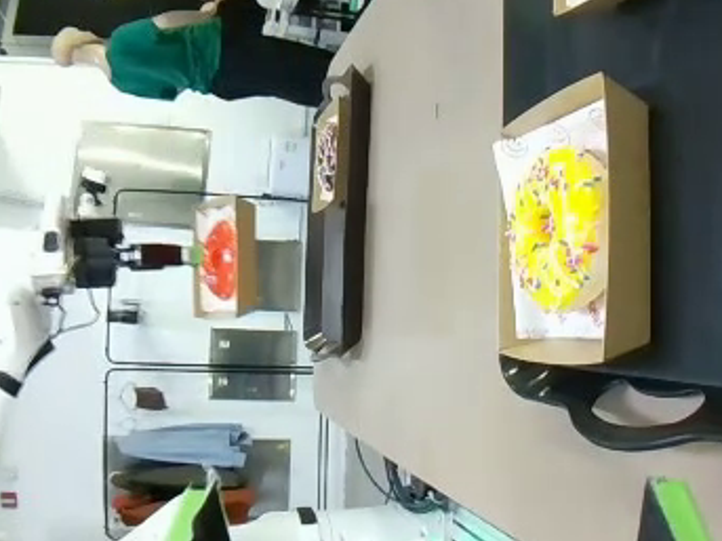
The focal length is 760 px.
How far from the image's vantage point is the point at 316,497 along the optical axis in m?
4.423

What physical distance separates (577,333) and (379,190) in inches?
21.37

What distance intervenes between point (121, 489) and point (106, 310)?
104.8 cm

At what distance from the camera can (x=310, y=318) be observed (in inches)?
48.00

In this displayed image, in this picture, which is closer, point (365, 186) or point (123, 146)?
point (365, 186)

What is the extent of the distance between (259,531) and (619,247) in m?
0.826

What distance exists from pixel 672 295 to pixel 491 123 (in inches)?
10.72

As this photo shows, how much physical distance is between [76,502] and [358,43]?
3976 millimetres

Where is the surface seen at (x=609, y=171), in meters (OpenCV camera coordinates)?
(0.119, -0.048, 0.353)

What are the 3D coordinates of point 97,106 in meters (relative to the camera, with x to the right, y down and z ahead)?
(-1.609, -0.996, 4.405)

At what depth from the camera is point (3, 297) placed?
0.901 m

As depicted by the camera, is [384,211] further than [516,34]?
Yes

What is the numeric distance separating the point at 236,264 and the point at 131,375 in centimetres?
368.5

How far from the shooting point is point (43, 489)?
164.81 inches

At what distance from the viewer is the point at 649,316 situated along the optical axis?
1.171ft

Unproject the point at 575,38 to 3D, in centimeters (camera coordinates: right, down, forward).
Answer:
(13.2, -14.6, 45.0)

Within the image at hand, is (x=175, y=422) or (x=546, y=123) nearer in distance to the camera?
(x=546, y=123)

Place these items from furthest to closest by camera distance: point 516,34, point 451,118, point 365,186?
point 365,186 > point 451,118 > point 516,34

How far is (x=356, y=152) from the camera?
96.9cm

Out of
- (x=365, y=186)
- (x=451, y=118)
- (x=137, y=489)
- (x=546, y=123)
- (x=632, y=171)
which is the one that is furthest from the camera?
(x=137, y=489)

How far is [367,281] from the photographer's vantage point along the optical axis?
91.9 cm

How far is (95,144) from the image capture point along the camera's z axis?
4381 mm

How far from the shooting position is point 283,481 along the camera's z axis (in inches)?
173.26
